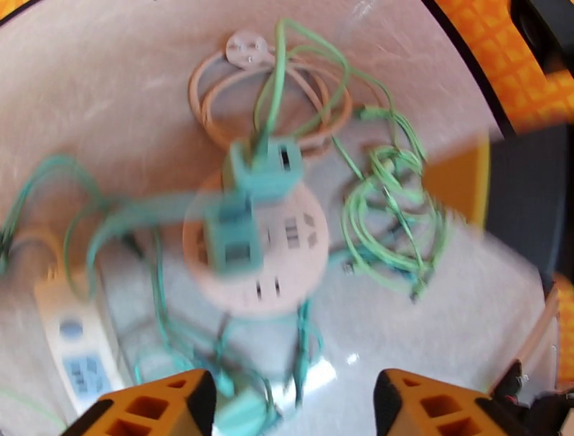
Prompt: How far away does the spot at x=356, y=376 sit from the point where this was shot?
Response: The camera sees the spot at x=356, y=376 at a depth of 9.3 inches.

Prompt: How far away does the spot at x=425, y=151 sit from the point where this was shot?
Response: The camera sees the spot at x=425, y=151 at a depth of 11.6 inches.

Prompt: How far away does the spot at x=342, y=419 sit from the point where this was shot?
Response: The camera sees the spot at x=342, y=419 at a depth of 8.9 inches.

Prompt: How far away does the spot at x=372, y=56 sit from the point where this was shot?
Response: The camera sees the spot at x=372, y=56 at a depth of 11.5 inches.

